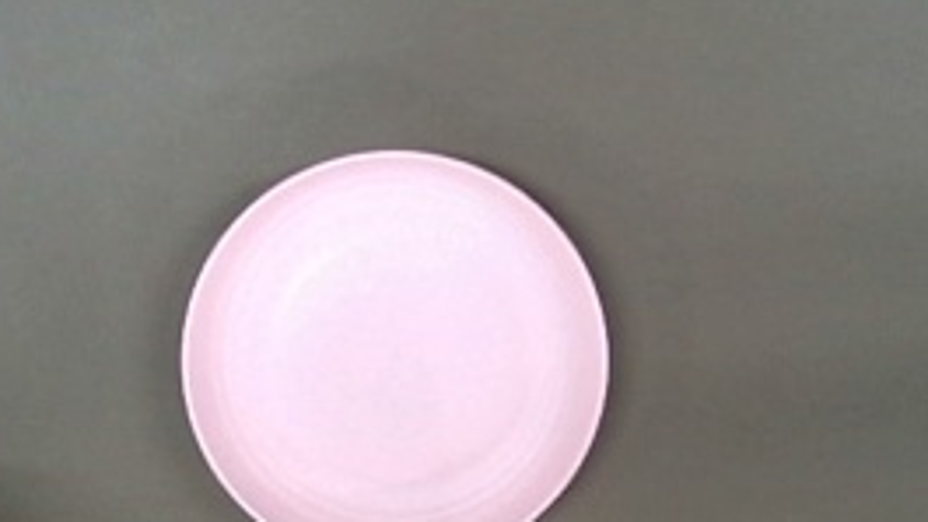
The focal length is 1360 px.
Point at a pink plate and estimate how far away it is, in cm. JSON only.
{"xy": [397, 348], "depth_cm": 65.5}
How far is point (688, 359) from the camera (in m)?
0.66
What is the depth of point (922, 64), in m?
0.64
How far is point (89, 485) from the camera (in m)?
0.67
